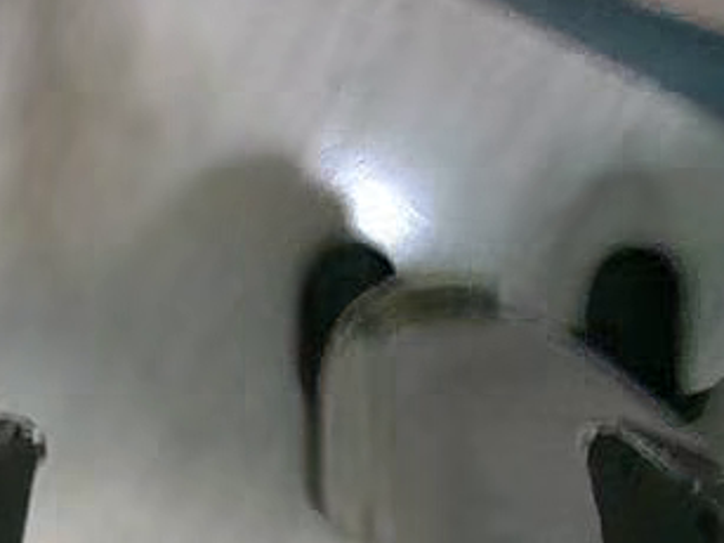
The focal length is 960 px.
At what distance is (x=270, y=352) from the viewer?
62.3 cm

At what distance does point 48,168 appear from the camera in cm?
59.9

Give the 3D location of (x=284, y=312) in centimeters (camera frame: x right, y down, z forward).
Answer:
(-5.2, 2.8, 63.2)

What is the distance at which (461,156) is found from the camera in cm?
62.8

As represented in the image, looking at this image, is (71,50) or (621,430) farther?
(71,50)

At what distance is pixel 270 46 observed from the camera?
61.5cm

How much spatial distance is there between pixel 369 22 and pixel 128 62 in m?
0.153

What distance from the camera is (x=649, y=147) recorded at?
0.643 metres

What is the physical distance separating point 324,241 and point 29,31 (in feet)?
0.748

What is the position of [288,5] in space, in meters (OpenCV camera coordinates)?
(-0.047, -0.165, 0.611)

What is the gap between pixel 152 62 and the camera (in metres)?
0.607

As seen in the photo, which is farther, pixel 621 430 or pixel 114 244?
pixel 114 244

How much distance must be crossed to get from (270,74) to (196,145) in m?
0.064

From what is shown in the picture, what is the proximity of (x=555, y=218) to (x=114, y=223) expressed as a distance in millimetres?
283

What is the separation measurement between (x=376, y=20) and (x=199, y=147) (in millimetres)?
136

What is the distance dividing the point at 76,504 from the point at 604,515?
572 millimetres

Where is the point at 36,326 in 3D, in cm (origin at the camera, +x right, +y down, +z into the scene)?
(-21.1, 3.5, 60.3)

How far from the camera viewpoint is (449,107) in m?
0.627

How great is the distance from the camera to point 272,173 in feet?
2.026

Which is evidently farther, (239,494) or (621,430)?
(239,494)

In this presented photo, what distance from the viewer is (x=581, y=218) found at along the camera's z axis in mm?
639
